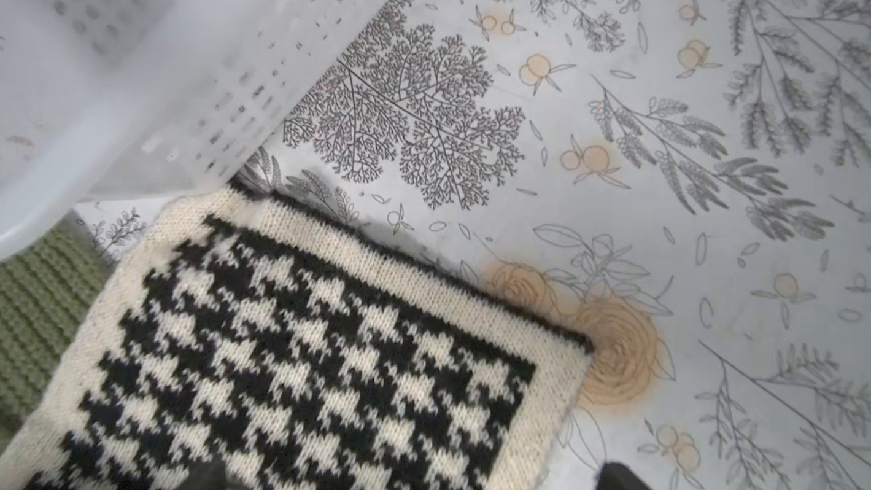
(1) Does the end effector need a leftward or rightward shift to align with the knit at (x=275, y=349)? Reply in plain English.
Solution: The knit at (x=275, y=349) lies to the gripper's left.
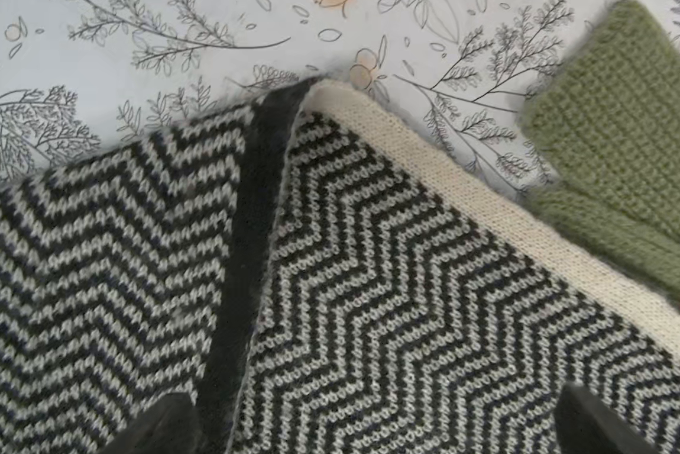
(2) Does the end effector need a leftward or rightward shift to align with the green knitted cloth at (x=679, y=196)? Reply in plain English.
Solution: The green knitted cloth at (x=679, y=196) lies to the gripper's right.
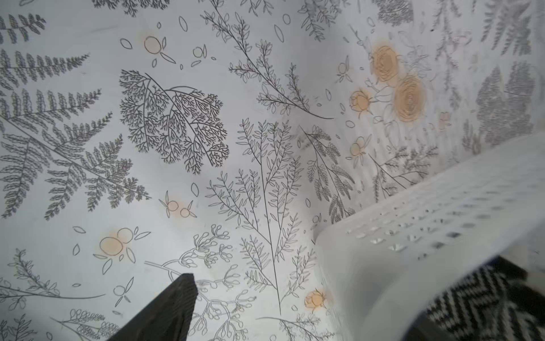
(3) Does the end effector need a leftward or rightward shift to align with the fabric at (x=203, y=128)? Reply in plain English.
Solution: The fabric at (x=203, y=128) lies to the gripper's left.
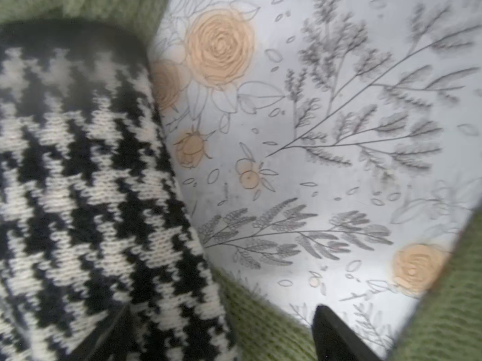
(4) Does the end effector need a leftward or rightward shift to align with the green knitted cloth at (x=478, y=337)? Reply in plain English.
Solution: The green knitted cloth at (x=478, y=337) lies to the gripper's right.
